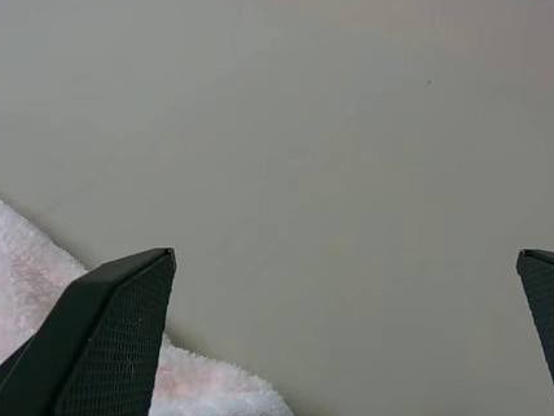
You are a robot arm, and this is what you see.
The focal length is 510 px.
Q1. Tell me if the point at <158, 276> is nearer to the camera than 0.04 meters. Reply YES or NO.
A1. NO.

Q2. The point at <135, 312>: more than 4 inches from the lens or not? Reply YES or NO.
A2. NO.

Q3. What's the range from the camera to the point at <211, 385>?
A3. 168 millimeters.

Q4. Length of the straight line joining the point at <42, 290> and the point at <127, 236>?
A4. 52 millimeters.

